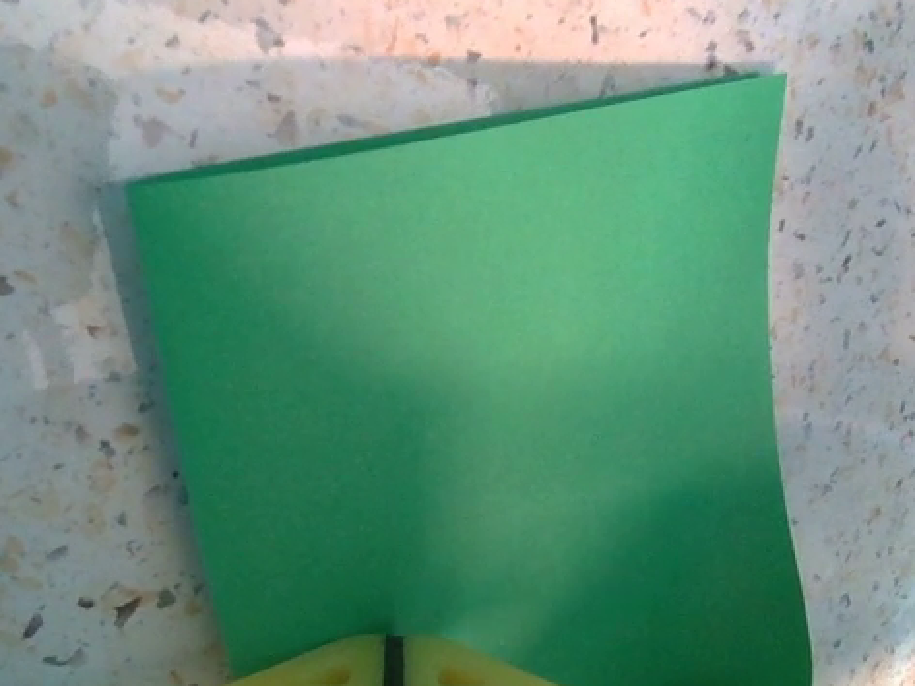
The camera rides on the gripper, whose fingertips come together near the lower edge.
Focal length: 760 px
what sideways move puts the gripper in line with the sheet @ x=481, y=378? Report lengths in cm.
Approximately 1.0 centimetres to the right.

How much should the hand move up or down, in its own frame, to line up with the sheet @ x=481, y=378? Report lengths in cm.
Target offset 3.4 centimetres up.

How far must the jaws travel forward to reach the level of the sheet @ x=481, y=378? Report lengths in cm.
The sheet @ x=481, y=378 is 1.4 centimetres ahead.

